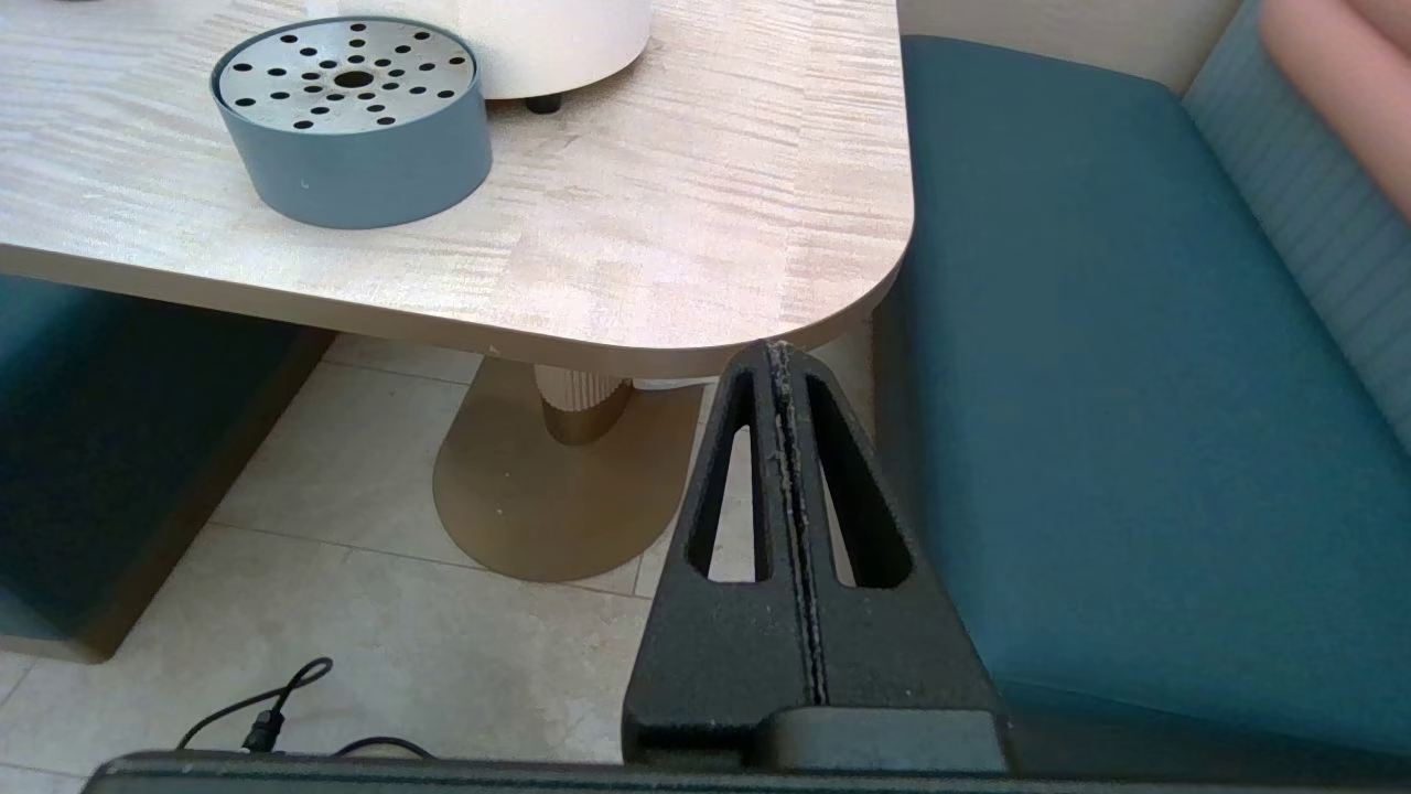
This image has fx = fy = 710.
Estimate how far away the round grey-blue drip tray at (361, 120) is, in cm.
31.3
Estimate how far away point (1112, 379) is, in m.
0.77
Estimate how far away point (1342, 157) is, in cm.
93.4
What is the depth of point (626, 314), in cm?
32.8
